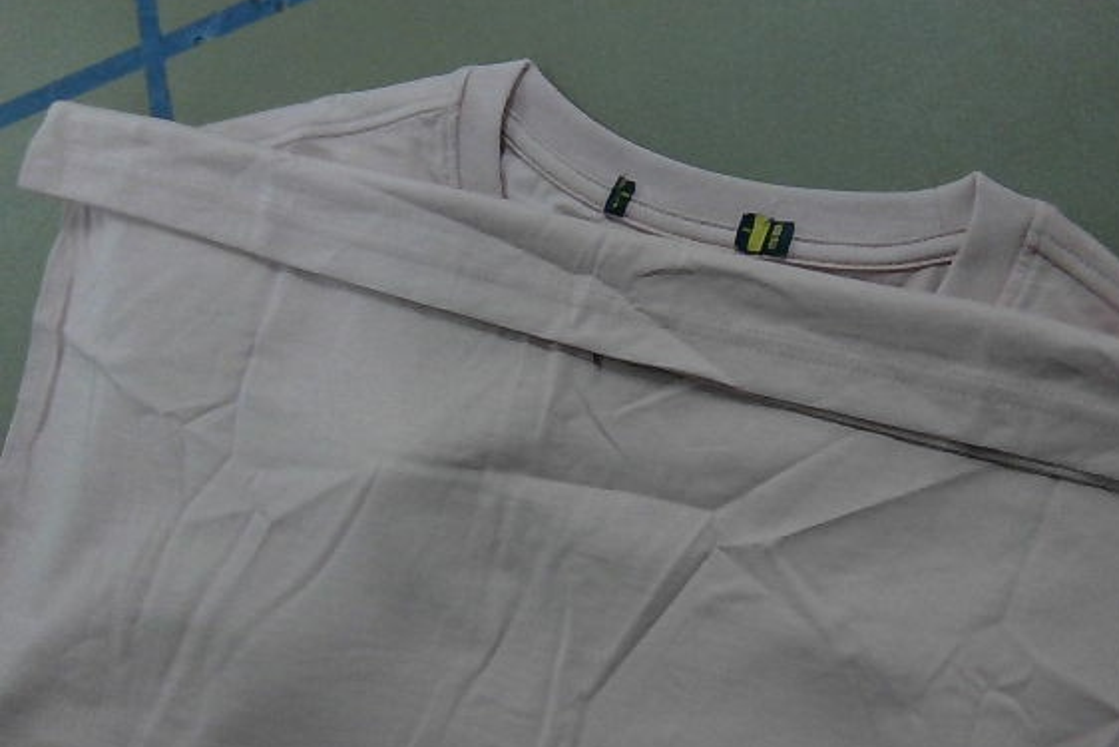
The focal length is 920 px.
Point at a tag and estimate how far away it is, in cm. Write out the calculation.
Location: (763, 238)
Endpoints: (737, 230), (789, 242)
Span in pixels = sqrt((789 - 737)**2 + (242 - 230)**2) = 53 px
Actual span ~ 1.7 cm
Depth = focal length * actual span / span in pixels = 920 * 1.7 / 53 = 29.5 cm
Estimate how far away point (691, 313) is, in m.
0.29
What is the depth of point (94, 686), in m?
0.35
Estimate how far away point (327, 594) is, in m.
0.33
